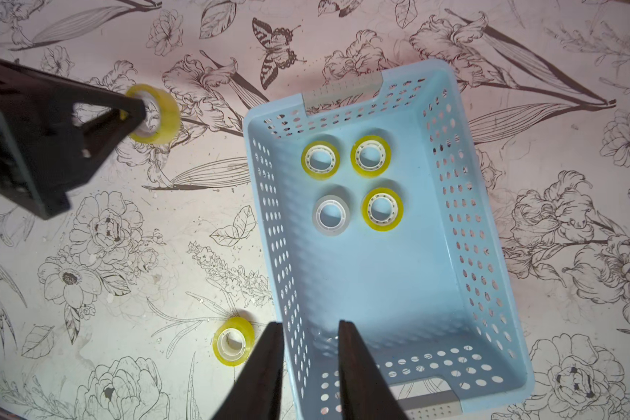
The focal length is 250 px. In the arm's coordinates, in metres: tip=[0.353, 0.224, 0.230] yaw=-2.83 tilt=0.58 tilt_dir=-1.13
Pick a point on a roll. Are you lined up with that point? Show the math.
Roll: at (235, 337)
Going straight down, the gripper lands at: (326, 260)
Gap right in the image ≈ -0.118 m
Gap up in the image ≈ -0.093 m
Image right, in the arm's axes = (cos(yaw), sin(yaw)) = (cos(-2.83), sin(-2.83)) = (-0.952, -0.307)
Image up, in the arm's axes = (-sin(yaw), cos(yaw)) = (0.307, -0.952)
Move = gap right * image right + gap up * image up = -0.118 * (-0.952, -0.307) + (-0.093) * (0.307, -0.952) = (0.084, 0.125) m
Goal = tip + move = (0.353, 0.224) + (0.084, 0.125) = (0.437, 0.349) m
Distance to move = sqrt(0.084^2 + 0.125^2) = 0.151 m
Lined up (within 0.02 m)? 0.151 >= 0.02, so no
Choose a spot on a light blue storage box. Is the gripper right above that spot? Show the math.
Light blue storage box: at (416, 282)
Going straight down, the gripper lands at: (326, 260)
Gap right in the image ≈ 0.111 m
Gap up in the image ≈ -0.024 m
Image right, in the arm's axes = (cos(yaw), sin(yaw)) = (cos(-2.83), sin(-2.83)) = (-0.952, -0.307)
Image up, in the arm's axes = (-sin(yaw), cos(yaw)) = (0.307, -0.952)
Move = gap right * image right + gap up * image up = 0.111 * (-0.952, -0.307) + (-0.024) * (0.307, -0.952) = (-0.113, -0.011) m
Goal = tip + move = (0.353, 0.224) + (-0.113, -0.011) = (0.240, 0.213) m
Distance to move = sqrt((-0.113)^2 + (-0.011)^2) = 0.114 m
Lined up (within 0.02 m)? 0.114 >= 0.02, so no
